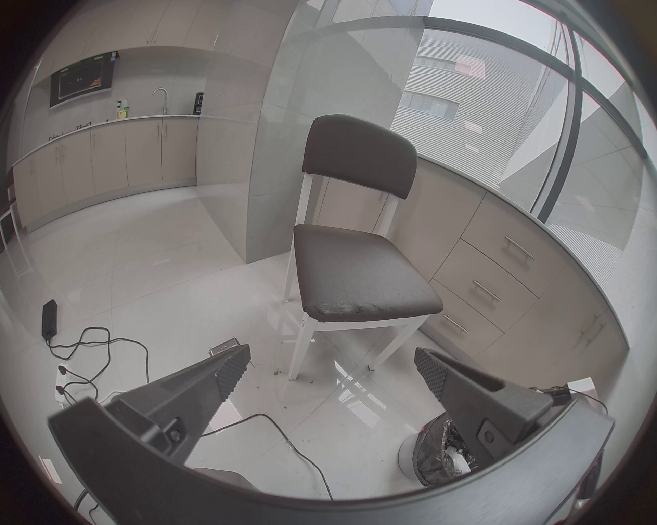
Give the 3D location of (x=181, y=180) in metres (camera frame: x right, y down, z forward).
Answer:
(-1.606, -0.893, 1.478)

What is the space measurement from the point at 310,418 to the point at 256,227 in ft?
2.836

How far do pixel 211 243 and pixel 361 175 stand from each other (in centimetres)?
98.7

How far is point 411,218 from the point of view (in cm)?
76.0

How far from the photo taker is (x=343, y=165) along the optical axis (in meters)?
0.491

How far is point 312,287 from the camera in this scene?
33.9 cm

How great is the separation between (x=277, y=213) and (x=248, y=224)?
17.0 cm

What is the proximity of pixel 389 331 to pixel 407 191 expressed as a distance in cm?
69.3

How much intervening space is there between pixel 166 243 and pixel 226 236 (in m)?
0.403

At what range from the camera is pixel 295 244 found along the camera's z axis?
1.612 feet

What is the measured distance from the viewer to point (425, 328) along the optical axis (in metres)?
0.885

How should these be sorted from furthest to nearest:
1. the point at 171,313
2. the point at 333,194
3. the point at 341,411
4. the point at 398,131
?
the point at 398,131
the point at 333,194
the point at 171,313
the point at 341,411

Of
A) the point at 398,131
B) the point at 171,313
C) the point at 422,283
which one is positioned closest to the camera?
the point at 422,283

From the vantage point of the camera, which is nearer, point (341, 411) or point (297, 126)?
point (341, 411)

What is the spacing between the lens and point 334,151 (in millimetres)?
463

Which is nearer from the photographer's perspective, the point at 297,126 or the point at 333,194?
the point at 297,126

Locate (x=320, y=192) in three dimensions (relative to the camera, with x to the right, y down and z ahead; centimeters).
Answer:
(-5.5, -42.7, 104.8)

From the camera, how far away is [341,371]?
0.639 m

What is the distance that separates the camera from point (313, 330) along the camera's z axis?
0.367 metres

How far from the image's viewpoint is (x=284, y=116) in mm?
603

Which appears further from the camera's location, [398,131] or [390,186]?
[398,131]

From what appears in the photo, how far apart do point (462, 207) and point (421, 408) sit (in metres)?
0.855

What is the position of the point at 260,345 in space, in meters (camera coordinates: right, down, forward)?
(-0.269, 0.326, 0.630)
